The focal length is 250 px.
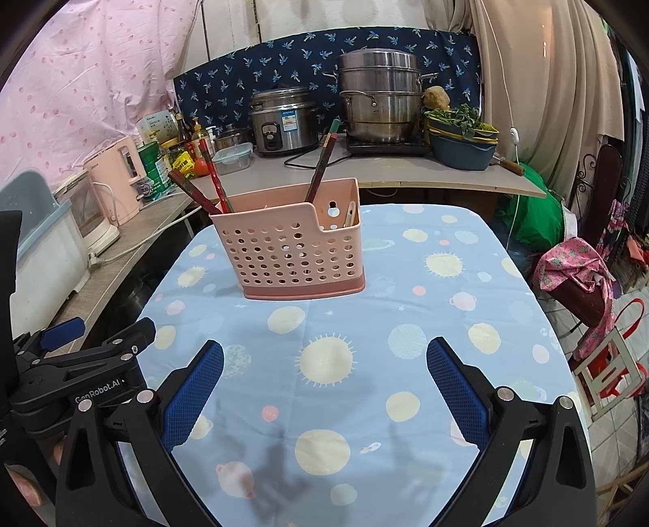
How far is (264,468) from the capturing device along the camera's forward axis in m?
0.19

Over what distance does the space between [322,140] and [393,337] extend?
3.138 ft

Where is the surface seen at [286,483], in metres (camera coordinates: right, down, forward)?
(-0.038, 0.200, 0.174)

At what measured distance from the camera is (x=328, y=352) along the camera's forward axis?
0.28 metres

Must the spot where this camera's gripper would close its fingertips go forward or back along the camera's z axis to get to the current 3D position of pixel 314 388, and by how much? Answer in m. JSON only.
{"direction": "forward", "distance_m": 0.125}

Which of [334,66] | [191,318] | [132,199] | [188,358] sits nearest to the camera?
[188,358]

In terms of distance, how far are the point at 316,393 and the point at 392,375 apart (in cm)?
8.5

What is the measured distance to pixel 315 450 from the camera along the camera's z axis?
0.657 ft

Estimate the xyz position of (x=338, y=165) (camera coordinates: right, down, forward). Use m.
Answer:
(0.035, -0.316, 0.698)

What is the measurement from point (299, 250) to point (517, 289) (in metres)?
0.33

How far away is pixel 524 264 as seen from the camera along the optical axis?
2.638 feet

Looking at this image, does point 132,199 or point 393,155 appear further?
point 393,155

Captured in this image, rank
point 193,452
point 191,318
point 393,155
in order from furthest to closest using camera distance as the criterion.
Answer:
1. point 393,155
2. point 191,318
3. point 193,452

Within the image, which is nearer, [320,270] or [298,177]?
[320,270]

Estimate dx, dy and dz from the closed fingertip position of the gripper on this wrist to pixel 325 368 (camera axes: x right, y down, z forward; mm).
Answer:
(-3, 72, 141)

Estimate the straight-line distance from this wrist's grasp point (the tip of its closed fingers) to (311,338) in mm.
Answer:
181

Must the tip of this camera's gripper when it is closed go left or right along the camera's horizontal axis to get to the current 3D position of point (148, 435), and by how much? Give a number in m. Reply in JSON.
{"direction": "left", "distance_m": 0.048}

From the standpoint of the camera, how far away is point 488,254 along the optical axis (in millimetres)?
377

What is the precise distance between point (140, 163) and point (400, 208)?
73.6cm

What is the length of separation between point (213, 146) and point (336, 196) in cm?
92.5

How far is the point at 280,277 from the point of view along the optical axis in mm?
337

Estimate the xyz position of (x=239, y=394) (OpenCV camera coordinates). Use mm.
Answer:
(-100, 141, 254)

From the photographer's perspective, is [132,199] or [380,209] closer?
[380,209]

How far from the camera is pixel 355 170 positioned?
64.7cm

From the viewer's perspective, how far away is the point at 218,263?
456 mm

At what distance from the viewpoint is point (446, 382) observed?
0.08 metres

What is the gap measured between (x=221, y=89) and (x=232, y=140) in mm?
318
